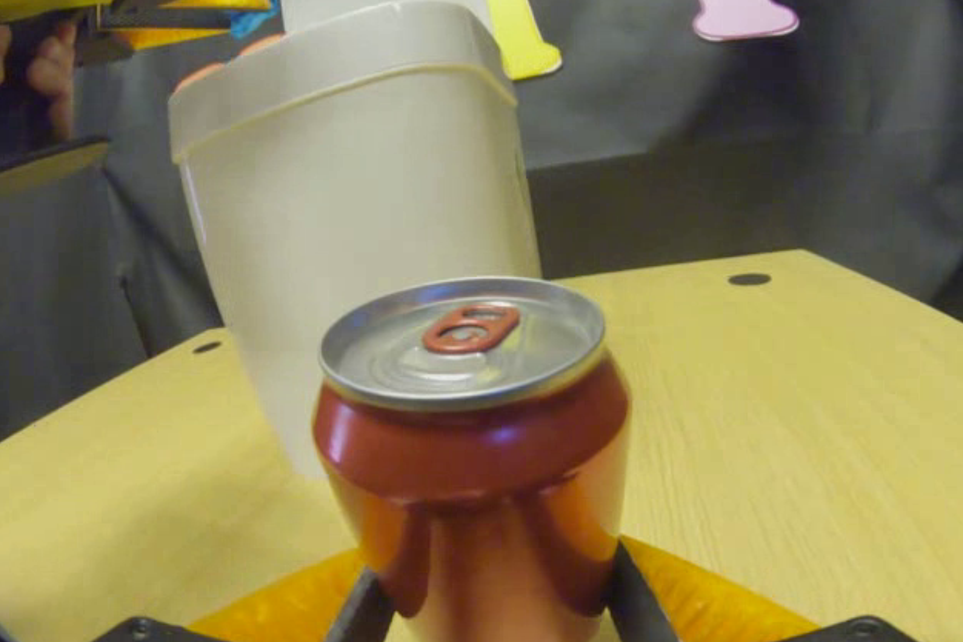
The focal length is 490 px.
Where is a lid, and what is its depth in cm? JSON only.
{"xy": [463, 342], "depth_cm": 8.9}
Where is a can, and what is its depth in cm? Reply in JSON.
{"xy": [471, 416], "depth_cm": 7.7}
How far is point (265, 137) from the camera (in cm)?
21.1
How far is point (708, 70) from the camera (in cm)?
57.4
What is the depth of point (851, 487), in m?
0.182
